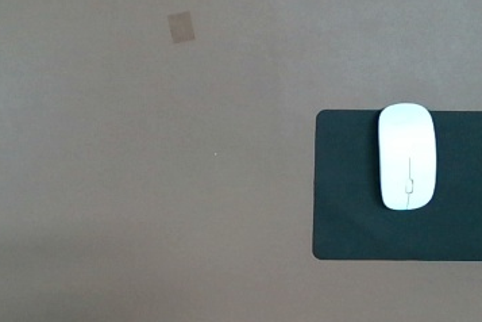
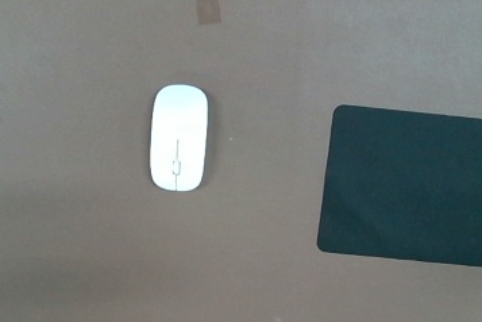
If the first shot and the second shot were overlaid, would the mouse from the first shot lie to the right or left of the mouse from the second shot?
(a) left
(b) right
b
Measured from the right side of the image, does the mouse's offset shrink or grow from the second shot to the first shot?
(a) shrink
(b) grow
a
